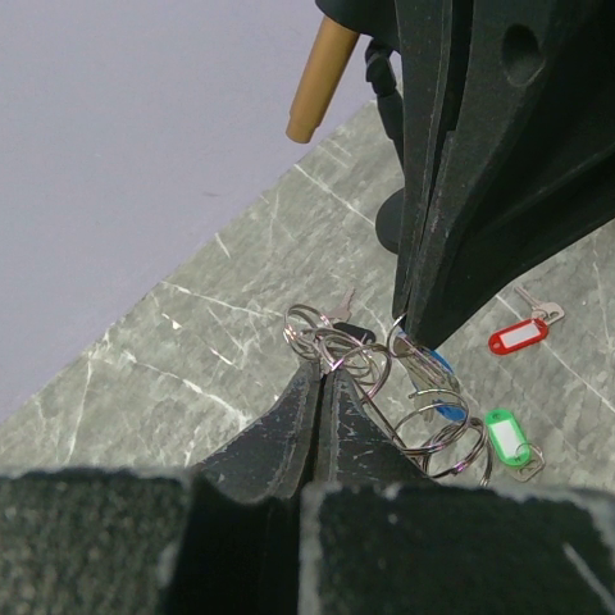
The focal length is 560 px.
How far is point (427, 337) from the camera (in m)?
0.142
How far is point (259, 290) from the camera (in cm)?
61.2
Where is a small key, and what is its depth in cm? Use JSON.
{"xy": [338, 314], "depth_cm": 54.6}
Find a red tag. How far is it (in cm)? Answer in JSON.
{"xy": [523, 333], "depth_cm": 45.2}
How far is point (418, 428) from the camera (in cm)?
42.1
